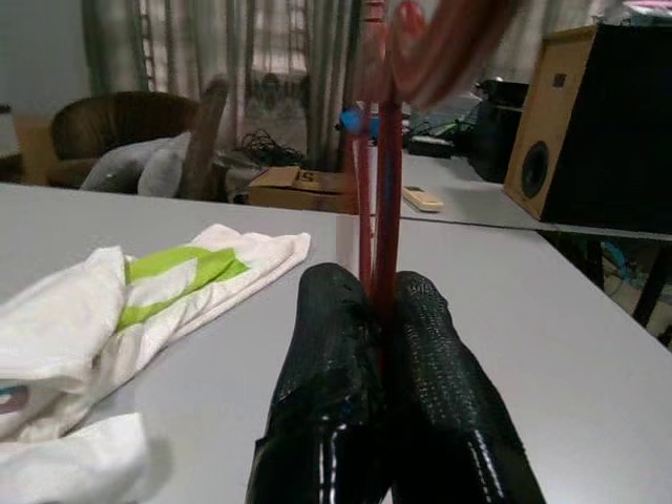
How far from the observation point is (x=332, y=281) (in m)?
0.081

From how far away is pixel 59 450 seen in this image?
242 millimetres

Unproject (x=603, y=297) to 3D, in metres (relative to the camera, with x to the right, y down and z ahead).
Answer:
(0.340, 0.062, 0.533)

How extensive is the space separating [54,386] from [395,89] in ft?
1.034

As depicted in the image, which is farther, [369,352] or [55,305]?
[55,305]

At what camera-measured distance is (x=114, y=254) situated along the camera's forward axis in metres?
0.451

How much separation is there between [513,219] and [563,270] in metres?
0.183

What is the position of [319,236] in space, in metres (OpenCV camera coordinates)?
(-0.021, -0.017, 0.630)

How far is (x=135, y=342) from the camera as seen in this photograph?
0.381m

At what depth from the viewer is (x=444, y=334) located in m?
0.070

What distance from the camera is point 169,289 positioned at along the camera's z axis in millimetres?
461

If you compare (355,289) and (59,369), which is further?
(59,369)

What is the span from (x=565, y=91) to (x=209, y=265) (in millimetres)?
645

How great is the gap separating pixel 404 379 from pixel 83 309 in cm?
37.2

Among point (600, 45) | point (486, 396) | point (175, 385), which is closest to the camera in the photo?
point (486, 396)

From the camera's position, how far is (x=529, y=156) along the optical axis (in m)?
0.817

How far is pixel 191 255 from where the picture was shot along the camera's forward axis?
523mm

